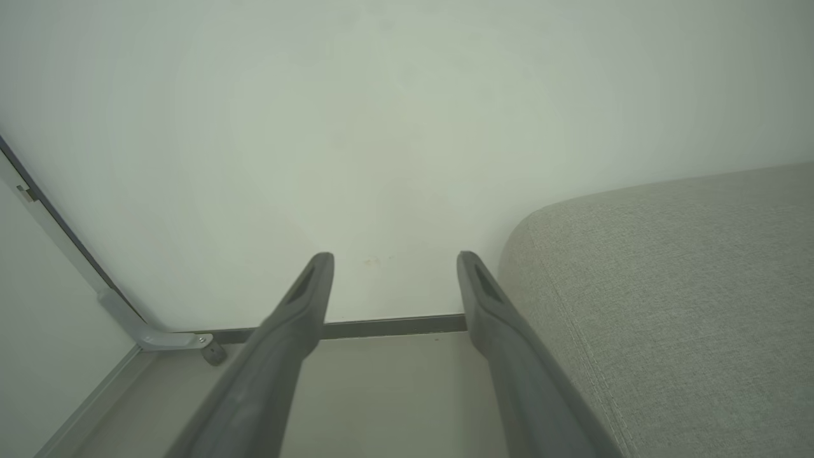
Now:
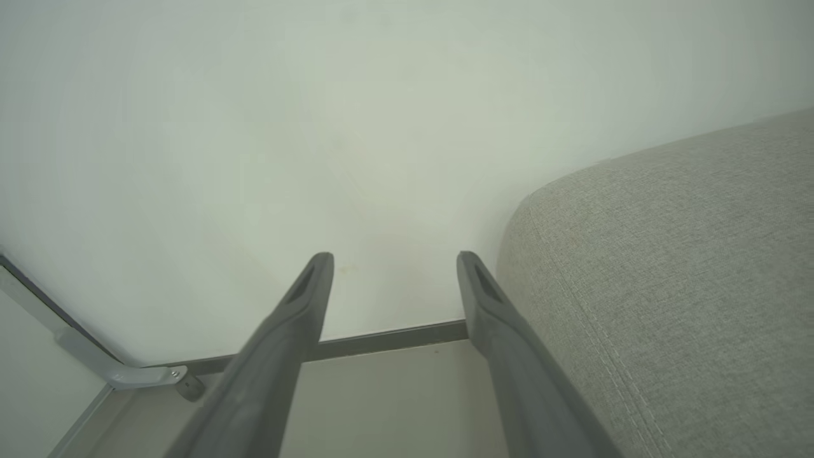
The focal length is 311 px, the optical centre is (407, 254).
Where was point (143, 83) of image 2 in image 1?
[229, 92]
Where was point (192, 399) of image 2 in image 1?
[214, 364]
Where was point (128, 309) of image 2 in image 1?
[168, 278]
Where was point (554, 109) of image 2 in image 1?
[554, 150]
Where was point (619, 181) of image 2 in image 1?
[594, 212]
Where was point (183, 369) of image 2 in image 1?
[209, 336]
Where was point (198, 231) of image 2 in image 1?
[249, 216]
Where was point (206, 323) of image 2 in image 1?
[237, 297]
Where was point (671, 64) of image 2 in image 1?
[645, 126]
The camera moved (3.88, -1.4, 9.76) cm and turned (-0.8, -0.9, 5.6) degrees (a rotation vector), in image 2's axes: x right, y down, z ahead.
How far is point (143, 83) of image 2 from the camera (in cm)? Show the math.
In image 1: (229, 92)
Lens distortion: too large to triangulate
Depth ≈ 36.5 cm
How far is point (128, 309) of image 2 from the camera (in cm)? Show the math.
In image 1: (168, 278)
Lens distortion: too large to triangulate
Depth ≈ 61.8 cm
